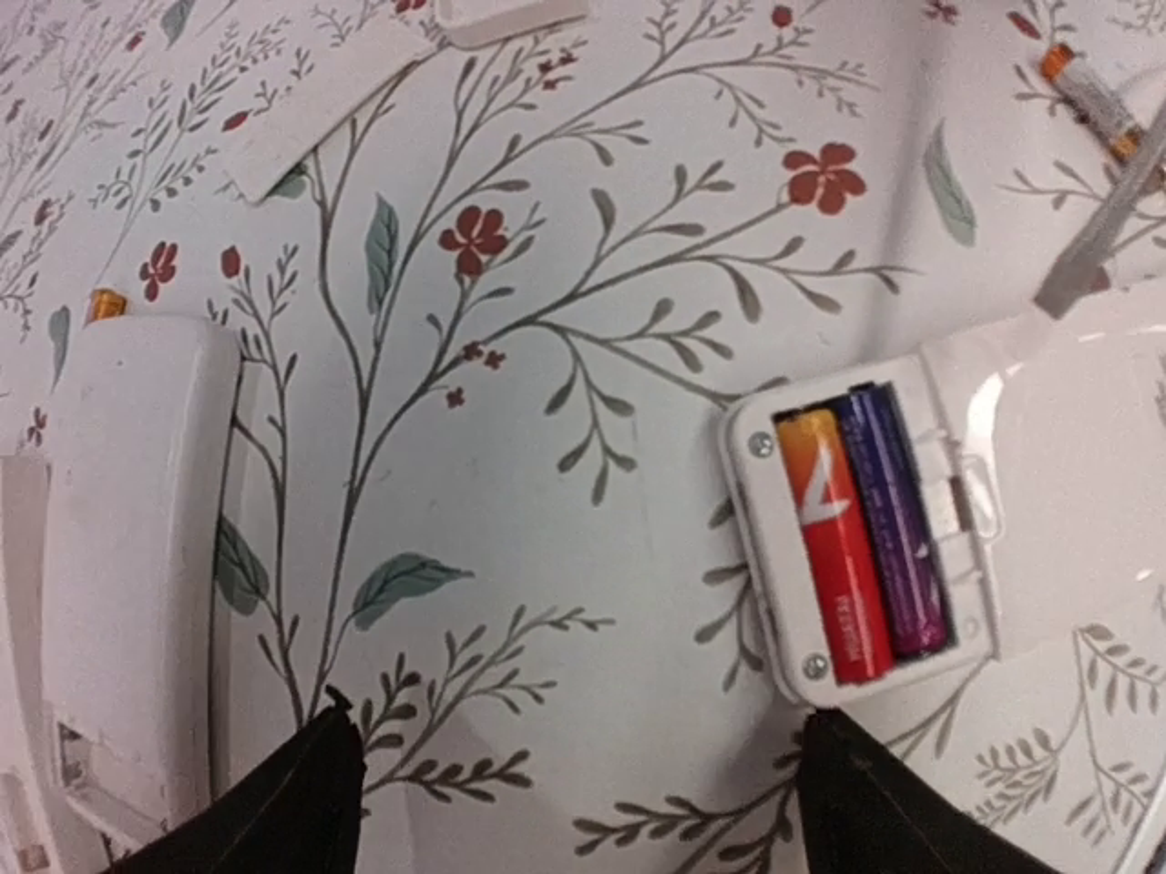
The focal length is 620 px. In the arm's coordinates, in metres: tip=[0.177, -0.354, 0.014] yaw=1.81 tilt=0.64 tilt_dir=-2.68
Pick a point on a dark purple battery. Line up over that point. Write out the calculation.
Dark purple battery: at (880, 463)
Where the gripper would land: (590, 725)
Offset right in the picture ≈ 0.048 m
Offset up in the picture ≈ 0.045 m
Picture right, in the arm's axes = (cos(yaw), sin(yaw)) = (cos(1.81), sin(1.81)) = (-0.237, 0.972)
Picture up, in the arm's axes = (-sin(yaw), cos(yaw)) = (-0.972, -0.237)
Move = offset right × picture right + offset up × picture up = 0.048 × (-0.237, 0.972) + 0.045 × (-0.972, -0.237) = (-0.055, 0.036) m
Target = tip + move = (0.177, -0.354) + (-0.055, 0.036) = (0.122, -0.318) m
Distance to move = √((-0.055)² + 0.036²) = 0.066 m
Lined up before moving (within 0.02 m)? 0.066 ≥ 0.02, so no
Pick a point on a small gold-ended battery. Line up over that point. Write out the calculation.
Small gold-ended battery: at (106, 304)
Where the gripper would land: (590, 725)
Offset right in the picture ≈ -0.132 m
Offset up in the picture ≈ 0.092 m
Picture right, in the arm's axes = (cos(yaw), sin(yaw)) = (cos(1.81), sin(1.81)) = (-0.237, 0.972)
Picture up, in the arm's axes = (-sin(yaw), cos(yaw)) = (-0.972, -0.237)
Move = offset right × picture right + offset up × picture up = -0.132 × (-0.237, 0.972) + 0.092 × (-0.972, -0.237) = (-0.058, -0.150) m
Target = tip + move = (0.177, -0.354) + (-0.058, -0.150) = (0.119, -0.504) m
Distance to move = √((-0.058)² + (-0.150)²) = 0.161 m
Lined up before moving (within 0.02 m)? 0.161 ≥ 0.02, so no
